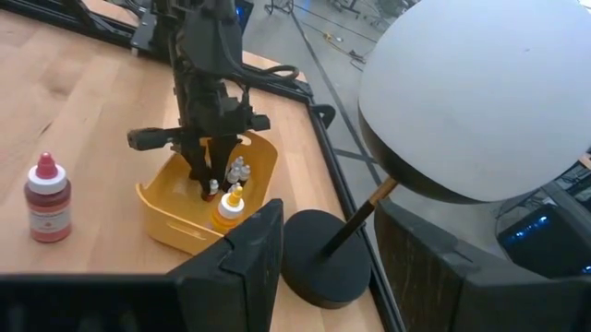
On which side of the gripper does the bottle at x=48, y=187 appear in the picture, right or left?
Left.
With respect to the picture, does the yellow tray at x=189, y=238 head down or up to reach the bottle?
Up.
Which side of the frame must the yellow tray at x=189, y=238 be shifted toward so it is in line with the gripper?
Right.
